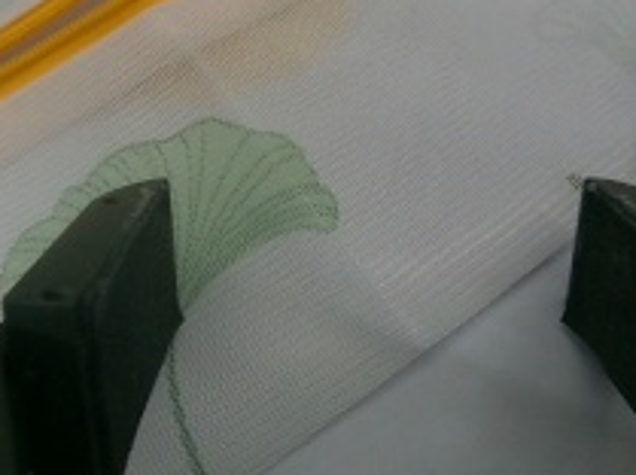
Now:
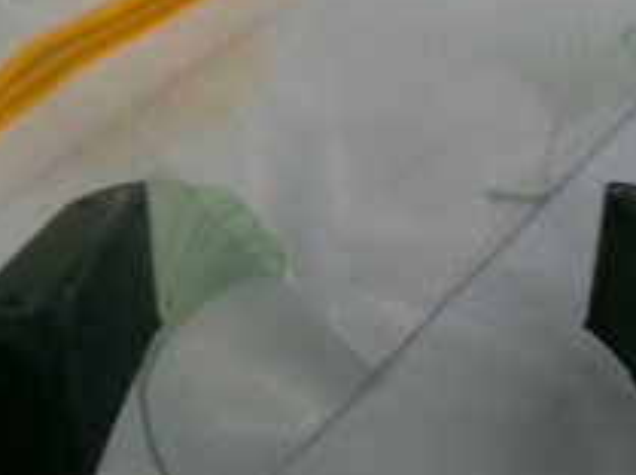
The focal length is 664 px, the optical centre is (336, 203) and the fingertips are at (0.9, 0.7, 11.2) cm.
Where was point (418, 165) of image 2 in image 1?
[504, 141]
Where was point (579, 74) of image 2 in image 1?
out of view
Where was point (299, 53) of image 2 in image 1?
[390, 11]
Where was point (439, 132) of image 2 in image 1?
[529, 108]
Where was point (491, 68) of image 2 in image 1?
[589, 46]
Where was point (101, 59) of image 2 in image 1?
out of view
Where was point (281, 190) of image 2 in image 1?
[345, 148]
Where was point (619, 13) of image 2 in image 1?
out of view
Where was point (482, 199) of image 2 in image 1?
[562, 183]
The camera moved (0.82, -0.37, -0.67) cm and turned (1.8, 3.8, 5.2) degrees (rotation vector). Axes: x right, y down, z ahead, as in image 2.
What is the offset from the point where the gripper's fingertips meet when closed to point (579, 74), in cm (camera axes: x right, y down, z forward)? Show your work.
Match in image 1: out of view, so can't triangulate
Estimated depth ≈ 14.3 cm
Right of the camera = (x − centre x) × depth ÷ focal length = (579 − 336) × 14.3 ÷ 664 = 5.2 cm
Down from the camera = (y − centre y) × depth ÷ focal length = (74 − 203) × 14.3 ÷ 664 = -2.8 cm
Offset = (right, down, depth) − fingertips = (5.2, -2.8, 14.3) − (0.9, 0.7, 11.2) = (4.3, -3.5, 3.1) cm
Would closing now pinch that exact spot? no
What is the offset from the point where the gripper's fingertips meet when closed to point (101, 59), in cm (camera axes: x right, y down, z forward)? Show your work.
Match in image 1: out of view, so can't triangulate
Estimated depth ≈ 15.1 cm
Right of the camera = (x − centre x) × depth ÷ focal length = (101 − 336) × 15.1 ÷ 664 = -5.3 cm
Down from the camera = (y − centre y) × depth ÷ focal length = (59 − 203) × 15.1 ÷ 664 = -3.3 cm
Offset = (right, down, depth) − fingertips = (-5.3, -3.3, 15.1) − (0.9, 0.7, 11.2) = (-6.2, -4.0, 3.9) cm
Would closing now pinch that exact spot? no
